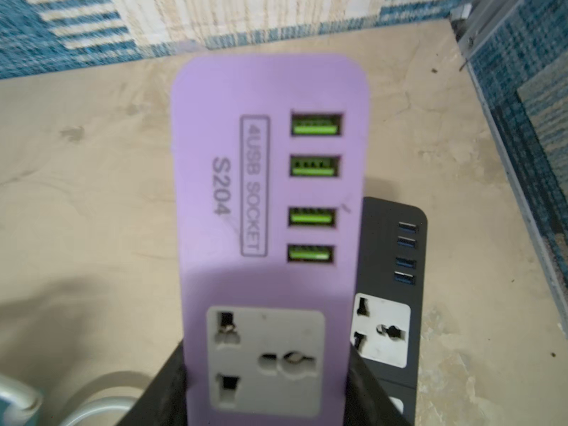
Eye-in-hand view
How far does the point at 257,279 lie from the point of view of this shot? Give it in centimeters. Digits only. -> 6.2
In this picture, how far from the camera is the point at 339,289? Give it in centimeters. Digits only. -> 6.4
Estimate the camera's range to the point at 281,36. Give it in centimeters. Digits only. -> 25.0
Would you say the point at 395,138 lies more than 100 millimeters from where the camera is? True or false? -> True.
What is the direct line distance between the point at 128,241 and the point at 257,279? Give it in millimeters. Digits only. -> 174
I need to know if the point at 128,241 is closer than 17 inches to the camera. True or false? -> True.
